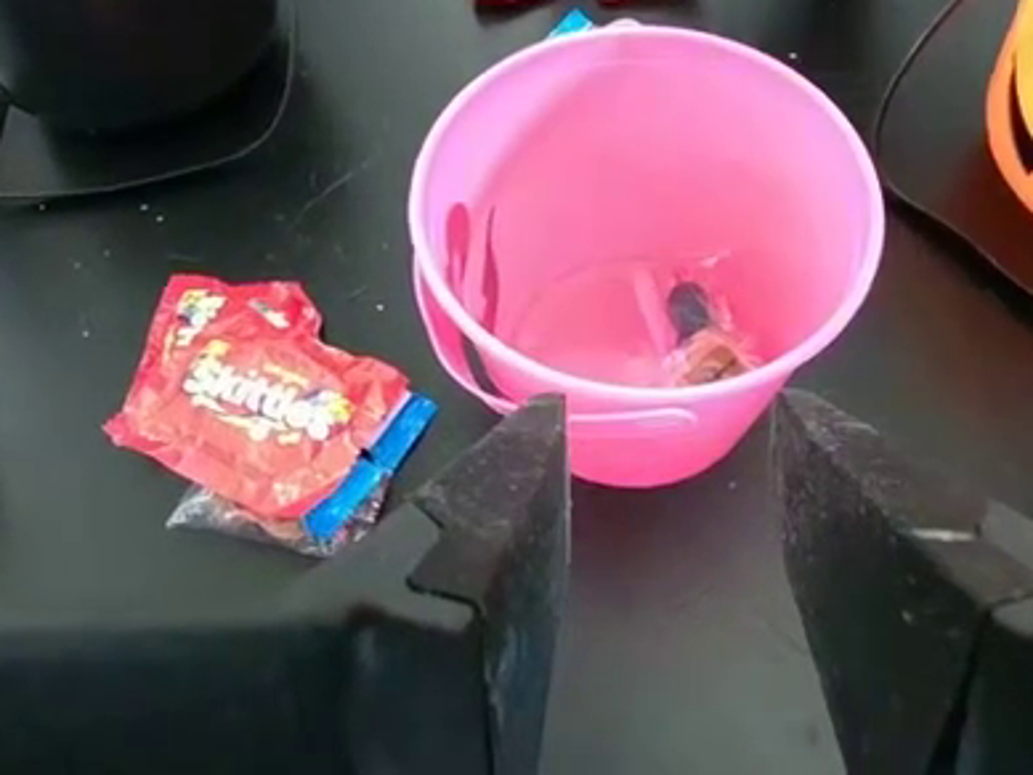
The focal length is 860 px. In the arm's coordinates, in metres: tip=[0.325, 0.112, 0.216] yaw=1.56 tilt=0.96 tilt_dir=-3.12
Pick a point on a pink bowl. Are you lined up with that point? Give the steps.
Pink bowl: at (460, 165)
Where the gripper would land if lowered straight down: (655, 709)
Error right in the image ≈ -0.062 m
Error up in the image ≈ 0.154 m
Image right, in the arm's axes = (cos(yaw), sin(yaw)) = (cos(1.56), sin(1.56)) = (0.011, 1.000)
Image up, in the arm's axes = (-sin(yaw), cos(yaw)) = (-1.000, 0.011)
Move = error right × image right + error up × image up = -0.062 × (0.011, 1.000) + 0.154 × (-1.000, 0.011) = (-0.155, -0.060) m
New position = tip + move = (0.325, 0.112) + (-0.155, -0.060) = (0.170, 0.052) m
Length of the move = √((-0.155)² + (-0.060)²) = 0.166 m
Lined up (within 0.02 m)? 0.166 ≥ 0.02, so no
